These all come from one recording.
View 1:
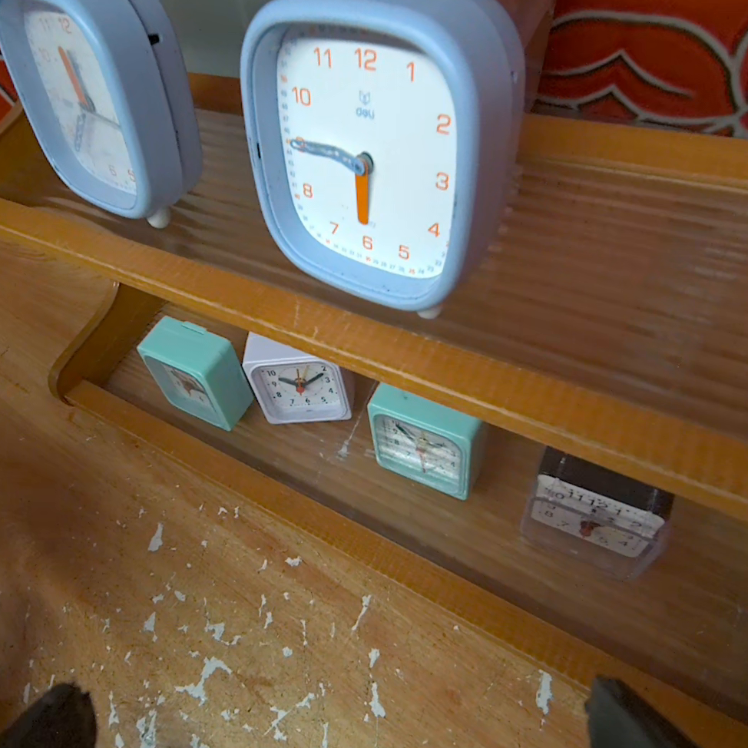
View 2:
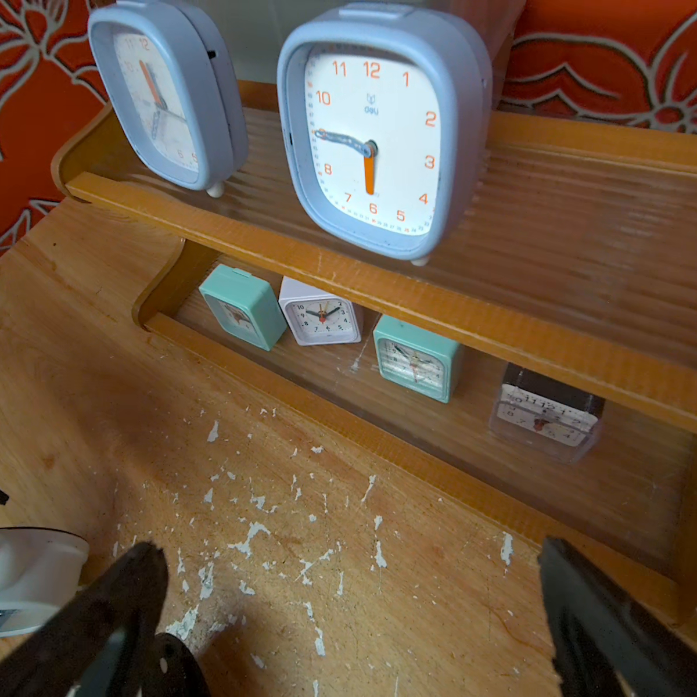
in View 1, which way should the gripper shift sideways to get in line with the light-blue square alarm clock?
left
